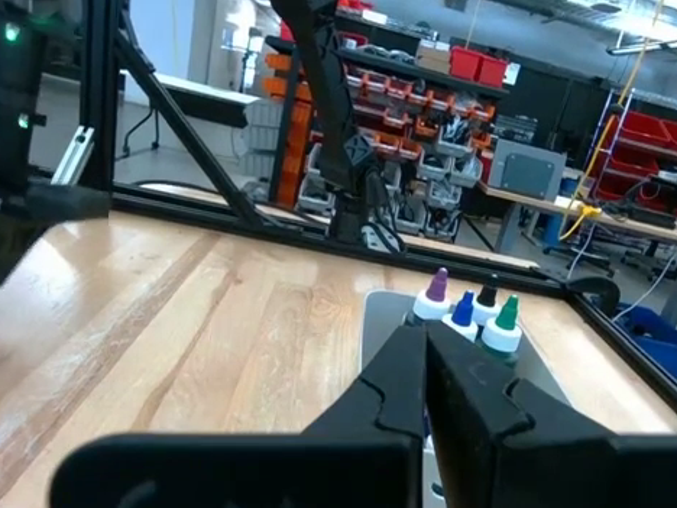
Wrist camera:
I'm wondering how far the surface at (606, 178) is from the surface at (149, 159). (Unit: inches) Approximately 141 inches.
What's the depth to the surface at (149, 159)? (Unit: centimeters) 388 centimeters, roughly.
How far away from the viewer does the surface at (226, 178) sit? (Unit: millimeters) Looks like 672 millimeters.
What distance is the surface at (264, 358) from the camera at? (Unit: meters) Approximately 0.42 meters.
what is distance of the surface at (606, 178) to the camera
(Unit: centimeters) About 338 centimeters from the camera.
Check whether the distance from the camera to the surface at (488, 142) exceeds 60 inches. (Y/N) Y
